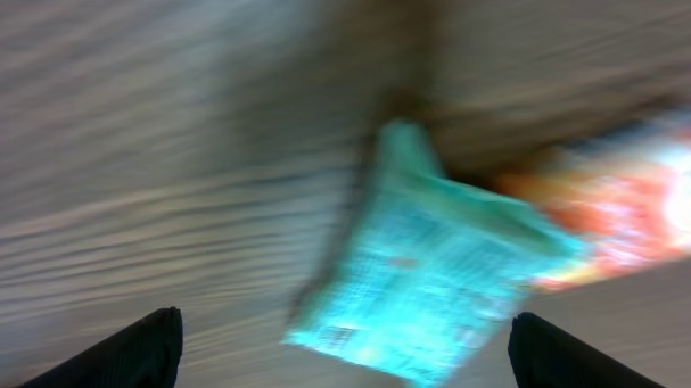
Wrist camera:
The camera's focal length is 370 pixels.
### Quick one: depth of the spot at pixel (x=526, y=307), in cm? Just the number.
18.8

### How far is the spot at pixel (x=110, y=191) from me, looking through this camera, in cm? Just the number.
15.3

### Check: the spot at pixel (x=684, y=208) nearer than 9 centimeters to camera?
no

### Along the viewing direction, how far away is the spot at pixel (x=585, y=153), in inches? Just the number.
5.4

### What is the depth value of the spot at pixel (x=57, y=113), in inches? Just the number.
5.3

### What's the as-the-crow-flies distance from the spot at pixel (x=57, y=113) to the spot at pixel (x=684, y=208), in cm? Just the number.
23.4

